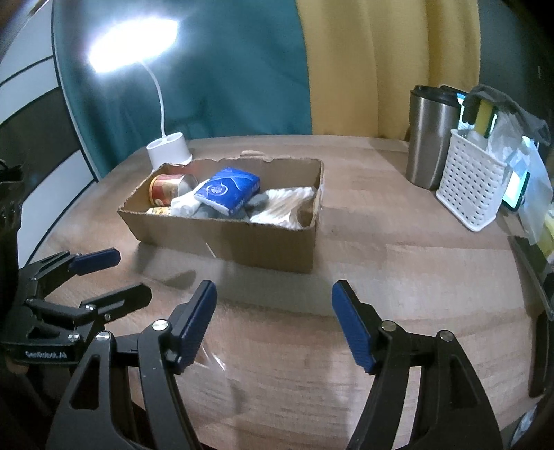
Which of these is closer to the viewer: pixel <431, 271> or pixel <193, 156>?
Answer:
pixel <431, 271>
how far between pixel <193, 156> and pixel <223, 84>
Answer:
200 millimeters
Is pixel <277, 117> located more distant from the camera compared to pixel <218, 271>? Yes or no?
Answer:
yes
Find the distance between pixel <250, 291> and the camera.
Answer:
209 millimeters
What's the camera depth reading for pixel <223, 84>?
Answer:
430 millimeters
For this image, is pixel <152, 158> less than 800 millimeters away from the camera? Yes or no?
Answer:
yes
